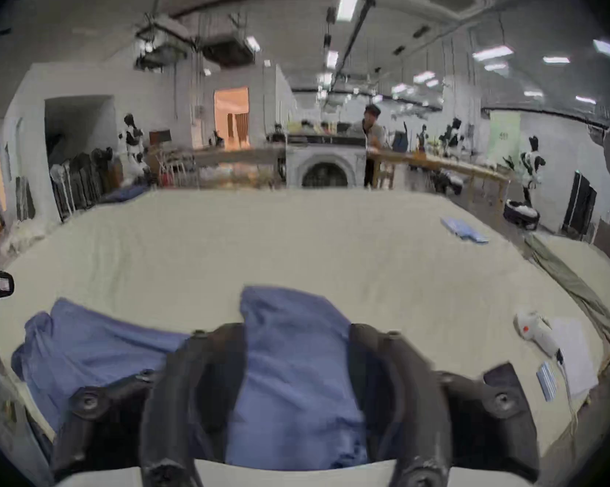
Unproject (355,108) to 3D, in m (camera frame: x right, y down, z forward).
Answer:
(1.915, -4.911, 6.441)

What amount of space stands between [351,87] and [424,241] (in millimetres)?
7962

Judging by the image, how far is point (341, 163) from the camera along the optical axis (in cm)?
143.5

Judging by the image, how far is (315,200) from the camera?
0.84m

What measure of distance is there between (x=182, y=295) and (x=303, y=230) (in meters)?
0.37

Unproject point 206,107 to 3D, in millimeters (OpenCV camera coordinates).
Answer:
(-2990, -4155, 4984)

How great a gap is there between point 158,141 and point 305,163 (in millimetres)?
4894

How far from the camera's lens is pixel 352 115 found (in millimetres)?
6585

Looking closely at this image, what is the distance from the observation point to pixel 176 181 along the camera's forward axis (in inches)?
151.17

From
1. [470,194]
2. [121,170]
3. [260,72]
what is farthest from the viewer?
[260,72]

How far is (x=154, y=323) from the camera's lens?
0.922ft

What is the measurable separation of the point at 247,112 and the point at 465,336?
6.75m

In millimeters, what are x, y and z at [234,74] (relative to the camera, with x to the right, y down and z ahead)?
(-2030, -4978, 4582)

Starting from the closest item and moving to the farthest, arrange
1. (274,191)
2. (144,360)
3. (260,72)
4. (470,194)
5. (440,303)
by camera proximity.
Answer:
(144,360)
(440,303)
(274,191)
(470,194)
(260,72)

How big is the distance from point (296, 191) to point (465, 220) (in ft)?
2.52

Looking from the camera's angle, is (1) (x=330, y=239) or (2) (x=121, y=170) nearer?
(1) (x=330, y=239)

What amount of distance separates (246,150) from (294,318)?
148.0cm

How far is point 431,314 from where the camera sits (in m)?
0.32

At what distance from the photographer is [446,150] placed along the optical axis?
3.35 meters

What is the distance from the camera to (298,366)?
0.25 metres

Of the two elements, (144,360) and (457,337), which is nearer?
(144,360)

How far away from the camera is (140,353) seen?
0.744 ft

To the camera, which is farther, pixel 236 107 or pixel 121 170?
pixel 236 107
